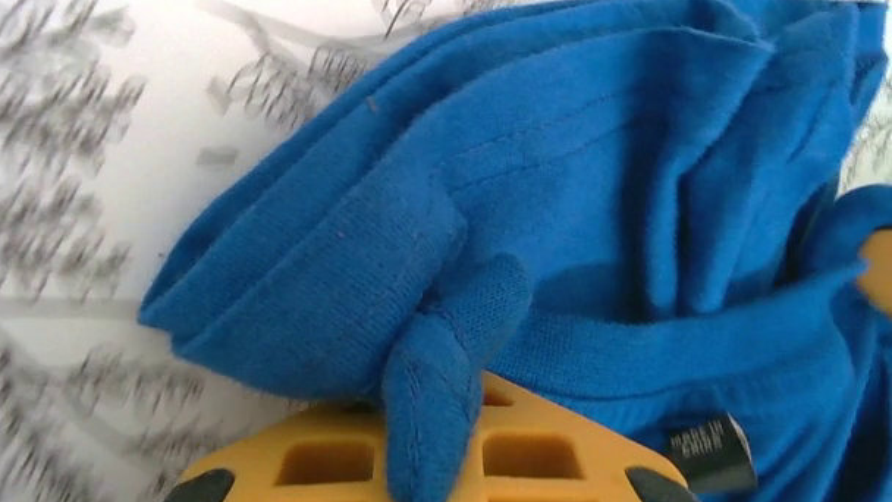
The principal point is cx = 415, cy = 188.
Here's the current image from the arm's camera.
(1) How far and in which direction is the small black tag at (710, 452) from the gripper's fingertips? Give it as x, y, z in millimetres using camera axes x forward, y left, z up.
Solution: 19, -56, -17
